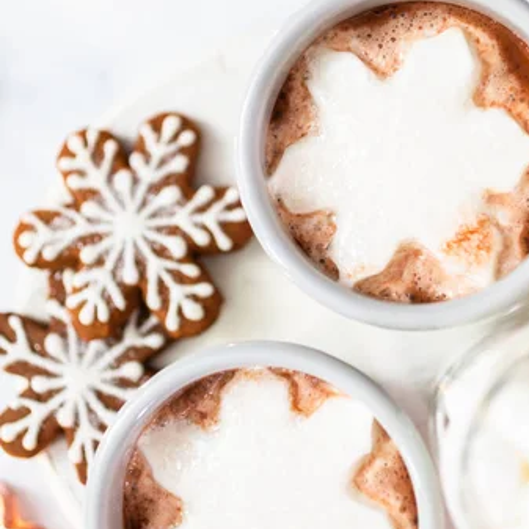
Query: Say the depth of the hot chocolate at (418, 153). [metres] Number only.
Result: 0.458
Query: What depth would a depth sensor at the camera report for the gingerbread cookie at (137, 229), in metres? Number only.
Result: 0.503
Query: How much distance separates the camera from the spot at pixel (518, 244), in metres? Number only.
Result: 0.464
